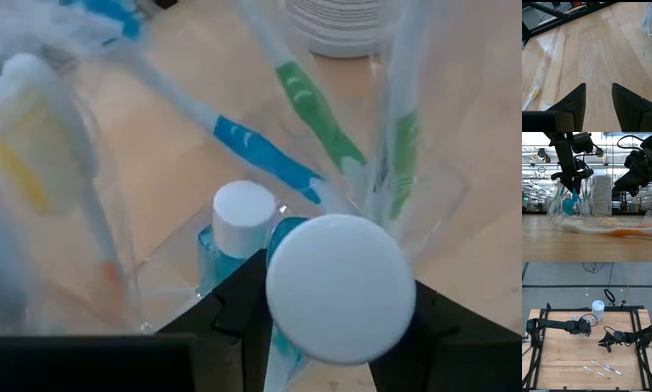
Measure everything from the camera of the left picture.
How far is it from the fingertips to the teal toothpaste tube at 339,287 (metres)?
0.043 m in a straight line.

